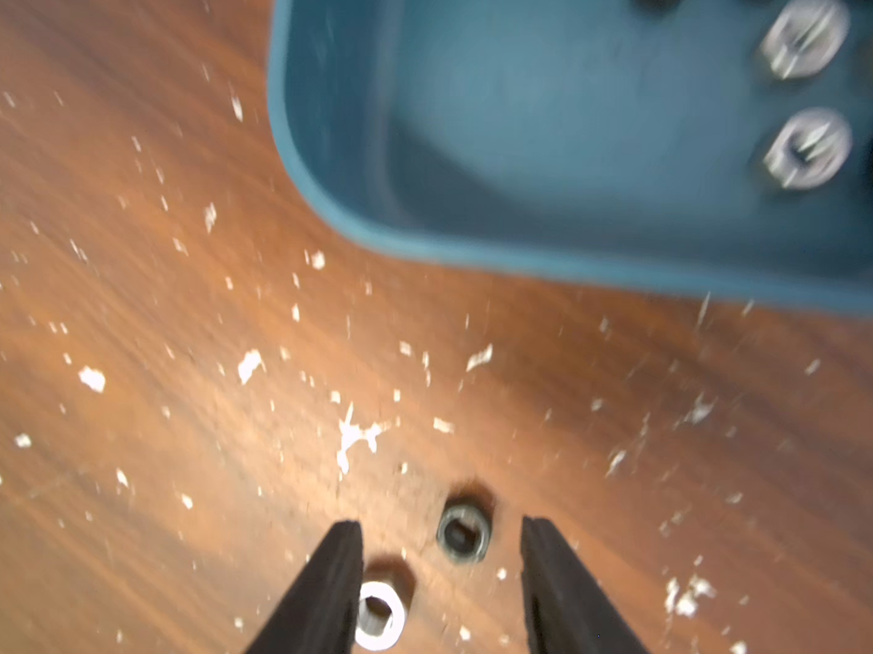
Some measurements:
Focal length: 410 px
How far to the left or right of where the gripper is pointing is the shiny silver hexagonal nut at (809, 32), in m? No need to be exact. Right by 0.14 m.
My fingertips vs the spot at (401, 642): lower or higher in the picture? Higher.
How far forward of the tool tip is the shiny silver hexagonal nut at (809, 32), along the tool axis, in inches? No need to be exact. Approx. 5 in.
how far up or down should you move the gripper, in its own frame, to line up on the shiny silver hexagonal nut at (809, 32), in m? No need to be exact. Up by 0.11 m.
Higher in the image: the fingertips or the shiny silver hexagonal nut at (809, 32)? The shiny silver hexagonal nut at (809, 32).
